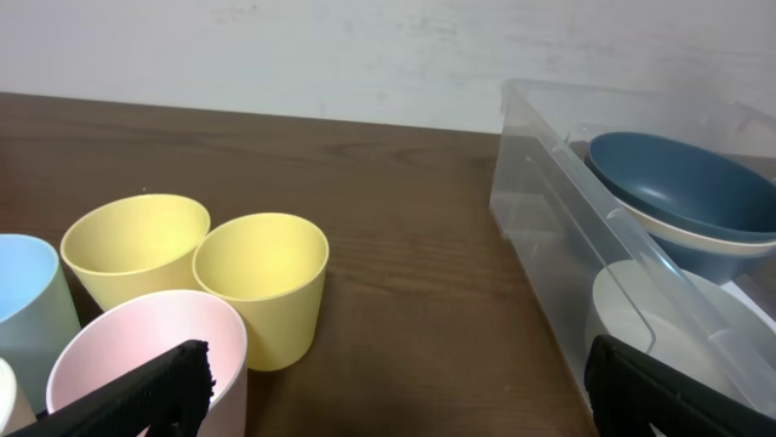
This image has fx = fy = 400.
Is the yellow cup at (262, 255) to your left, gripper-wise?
yes
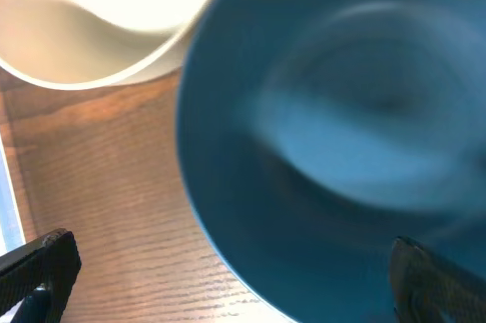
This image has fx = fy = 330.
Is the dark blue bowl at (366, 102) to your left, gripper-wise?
no
